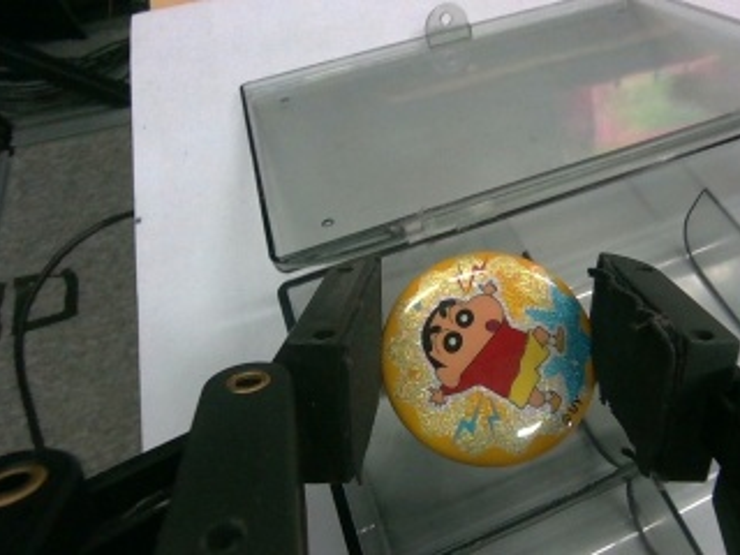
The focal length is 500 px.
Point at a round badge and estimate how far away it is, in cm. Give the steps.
Position in the image: (486, 334)
Edges: (487, 253), (487, 463)
Apparent size = 463 - 253 = 210 px
Real size ≈ 3.8 cm
Distance = focal length × real size / apparent size = 500 × 3.8 / 210 = 9.0 cm
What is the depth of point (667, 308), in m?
0.077
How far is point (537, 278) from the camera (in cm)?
9.3
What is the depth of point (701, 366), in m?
0.069
